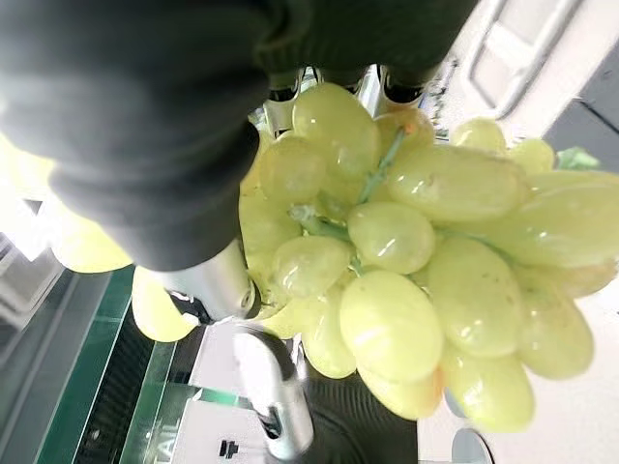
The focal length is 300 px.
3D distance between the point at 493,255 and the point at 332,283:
49 mm
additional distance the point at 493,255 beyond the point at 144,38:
49 mm
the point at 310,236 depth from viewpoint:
103 mm
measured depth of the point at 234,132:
62 mm
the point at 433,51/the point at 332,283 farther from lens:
the point at 332,283
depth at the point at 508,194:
85 mm
